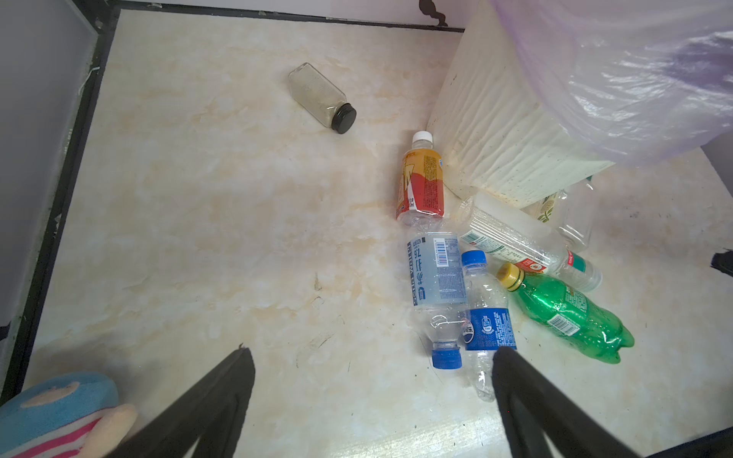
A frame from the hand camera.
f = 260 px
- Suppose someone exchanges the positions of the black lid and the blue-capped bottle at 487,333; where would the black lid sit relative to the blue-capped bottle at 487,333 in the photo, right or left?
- Right.
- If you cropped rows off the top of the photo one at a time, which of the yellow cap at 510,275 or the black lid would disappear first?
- The black lid.
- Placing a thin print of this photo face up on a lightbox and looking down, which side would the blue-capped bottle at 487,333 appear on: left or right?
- Right.
